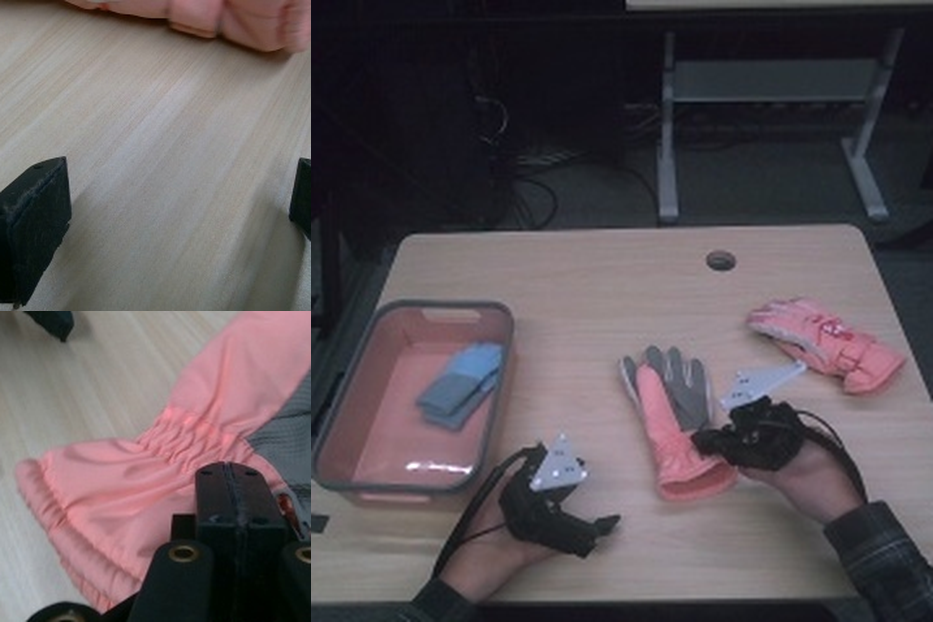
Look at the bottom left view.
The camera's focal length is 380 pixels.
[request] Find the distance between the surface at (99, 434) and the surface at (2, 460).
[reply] About 1.9 inches
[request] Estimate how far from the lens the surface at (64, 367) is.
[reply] About 8.1 inches
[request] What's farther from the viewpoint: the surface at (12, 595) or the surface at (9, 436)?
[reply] The surface at (9, 436)
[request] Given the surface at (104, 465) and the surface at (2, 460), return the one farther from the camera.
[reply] The surface at (2, 460)
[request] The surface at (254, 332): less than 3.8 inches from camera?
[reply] No
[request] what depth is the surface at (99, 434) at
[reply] About 7.1 inches
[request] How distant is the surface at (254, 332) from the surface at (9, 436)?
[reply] About 5.0 inches
